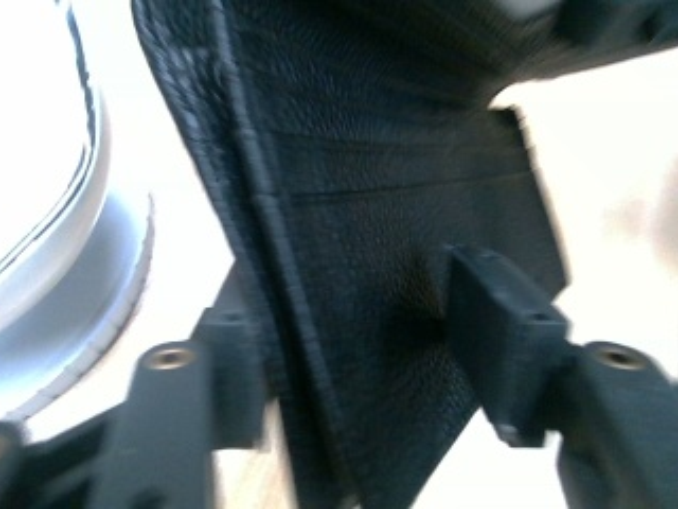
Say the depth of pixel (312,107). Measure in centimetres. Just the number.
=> 8.2
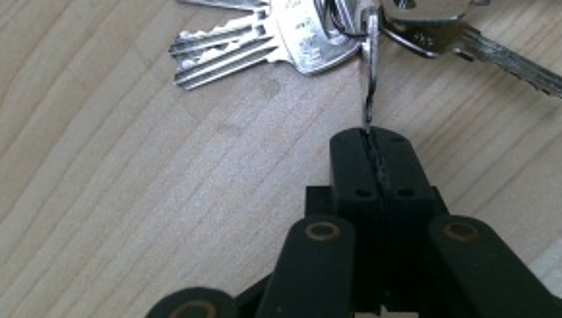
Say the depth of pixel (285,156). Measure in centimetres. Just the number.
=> 11.5
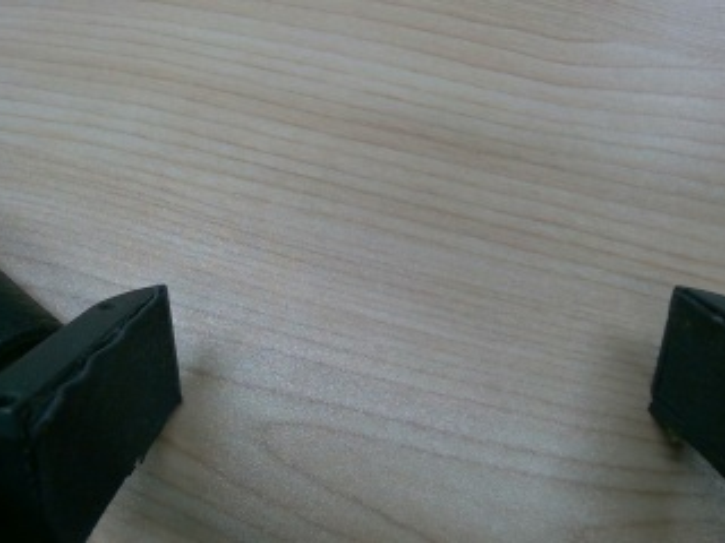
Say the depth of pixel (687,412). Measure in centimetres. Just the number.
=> 7.8
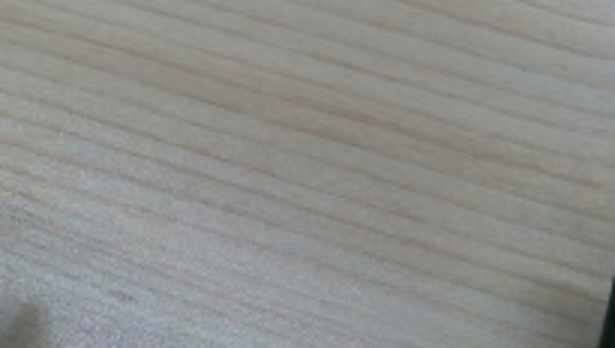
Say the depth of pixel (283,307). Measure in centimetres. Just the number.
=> 10.0
